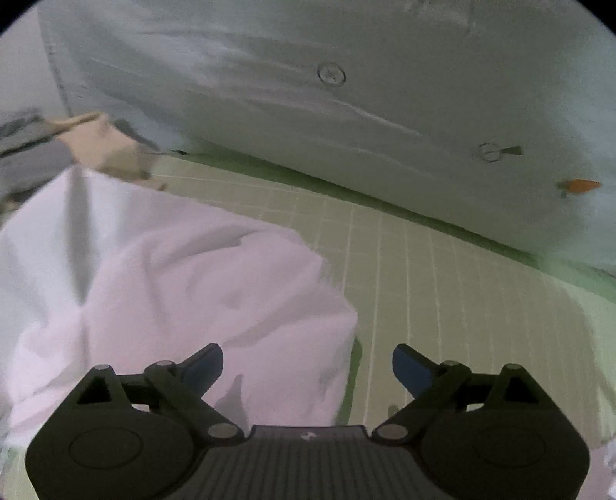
Q: the surface at <486, 109> vs the surface at <351, 245>, which is further away
A: the surface at <351, 245>
Q: Which sits closer to the camera, the surface at <250, 159> or the surface at <365, 346>, in this frame?
A: the surface at <365, 346>
Q: Is the surface at <250, 56> out past 18 centimetres from the camera? Write 1 for yes and 0 for no.
A: 1
Q: Depth to the surface at <375, 249>, please. No need to be exact.
A: roughly 31 centimetres
Q: What distance is there between the surface at <250, 56> and the surface at <375, 249>? No need to be exact.
A: roughly 27 centimetres
Q: Does the gap between the lens and the surface at <506, 338> exceed 50 centimetres? Write 1 for yes and 0 for no.
A: 0
Q: What distance separates the surface at <365, 346> from the surface at <506, 338>? No need to be exact.
A: roughly 17 centimetres
